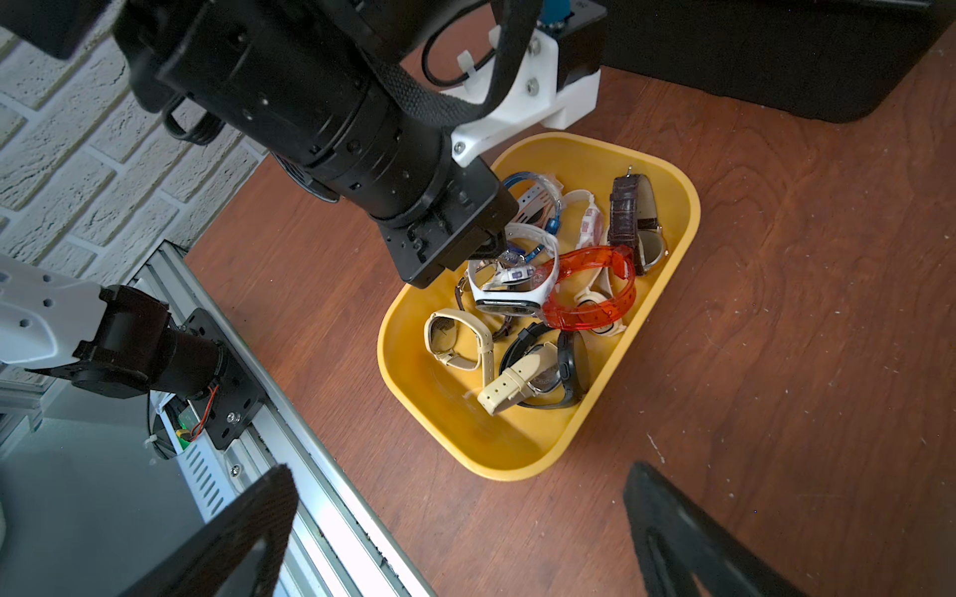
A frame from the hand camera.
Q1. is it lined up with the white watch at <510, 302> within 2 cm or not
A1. No

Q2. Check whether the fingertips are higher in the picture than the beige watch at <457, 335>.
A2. No.

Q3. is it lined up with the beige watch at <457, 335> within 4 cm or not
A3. No

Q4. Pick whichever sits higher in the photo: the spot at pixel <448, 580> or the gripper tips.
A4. In the photo, the gripper tips appear higher than the spot at pixel <448, 580>.

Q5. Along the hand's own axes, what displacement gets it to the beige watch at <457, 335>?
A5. The hand-frame displacement from the fingertips to the beige watch at <457, 335> is 1 cm to the left, 9 cm down and 21 cm forward.

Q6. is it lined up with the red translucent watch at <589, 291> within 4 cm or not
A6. No

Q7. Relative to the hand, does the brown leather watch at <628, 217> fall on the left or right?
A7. That's right.

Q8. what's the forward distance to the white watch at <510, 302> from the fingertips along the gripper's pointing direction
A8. The white watch at <510, 302> is 17 cm ahead.

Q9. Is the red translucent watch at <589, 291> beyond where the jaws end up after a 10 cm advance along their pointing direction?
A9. Yes

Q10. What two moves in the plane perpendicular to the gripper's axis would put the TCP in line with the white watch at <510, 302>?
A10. The gripper should go 3 cm to the right and 4 cm down.

